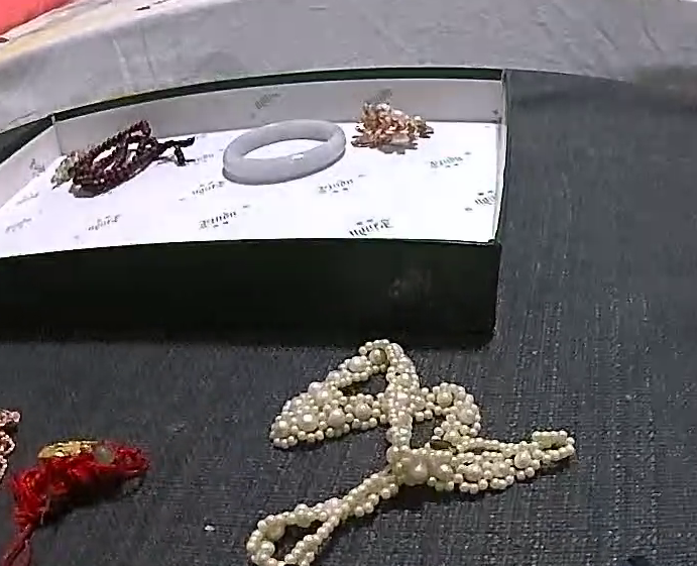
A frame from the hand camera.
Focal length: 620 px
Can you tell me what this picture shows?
Several pieces of jewelry are laid out on dark fabric, including a pale bangle and beaded pieces in an open box, with a cream beaded strand and a red stringy item in front.
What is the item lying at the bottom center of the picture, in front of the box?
A pearl-like beaded necklace
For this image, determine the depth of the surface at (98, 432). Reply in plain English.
188 mm.
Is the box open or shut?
Open
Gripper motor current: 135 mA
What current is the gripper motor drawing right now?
135 mA
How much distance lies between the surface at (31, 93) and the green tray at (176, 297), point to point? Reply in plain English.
It's about 602 mm.
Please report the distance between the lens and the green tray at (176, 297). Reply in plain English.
It's 217 mm away.
